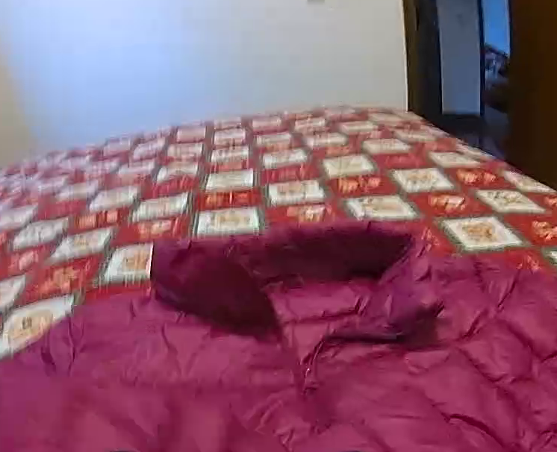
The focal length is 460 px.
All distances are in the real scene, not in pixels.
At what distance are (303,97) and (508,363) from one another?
5.937ft

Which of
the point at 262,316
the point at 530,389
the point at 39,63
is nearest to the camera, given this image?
the point at 530,389

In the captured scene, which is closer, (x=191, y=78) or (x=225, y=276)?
(x=225, y=276)

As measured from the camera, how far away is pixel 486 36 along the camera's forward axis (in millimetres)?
3315

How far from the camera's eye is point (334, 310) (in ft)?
1.193

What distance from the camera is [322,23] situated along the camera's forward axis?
1848mm

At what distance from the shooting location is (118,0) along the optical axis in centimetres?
169.0

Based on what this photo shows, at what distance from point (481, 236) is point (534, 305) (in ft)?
0.693

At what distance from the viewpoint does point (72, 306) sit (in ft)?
1.399

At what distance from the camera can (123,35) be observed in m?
1.749

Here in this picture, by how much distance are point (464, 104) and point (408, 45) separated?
1812 millimetres

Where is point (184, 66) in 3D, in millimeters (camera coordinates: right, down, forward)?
(-375, -693, 1836)

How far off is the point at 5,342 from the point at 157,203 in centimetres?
34.7

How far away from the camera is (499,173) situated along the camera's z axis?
0.730 metres

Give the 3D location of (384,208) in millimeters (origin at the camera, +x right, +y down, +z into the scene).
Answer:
(139, -27, 599)

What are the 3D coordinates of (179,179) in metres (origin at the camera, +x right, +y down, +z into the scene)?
(-0.172, -0.086, 0.801)

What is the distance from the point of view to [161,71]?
6.001 ft

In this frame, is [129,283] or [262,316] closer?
[262,316]

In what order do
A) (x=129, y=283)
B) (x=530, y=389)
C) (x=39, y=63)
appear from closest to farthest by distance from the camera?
(x=530, y=389) → (x=129, y=283) → (x=39, y=63)

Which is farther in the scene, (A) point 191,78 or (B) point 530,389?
(A) point 191,78

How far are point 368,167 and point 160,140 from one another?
0.619m

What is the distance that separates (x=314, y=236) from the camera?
0.400 meters

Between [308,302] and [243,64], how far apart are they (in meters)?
1.685
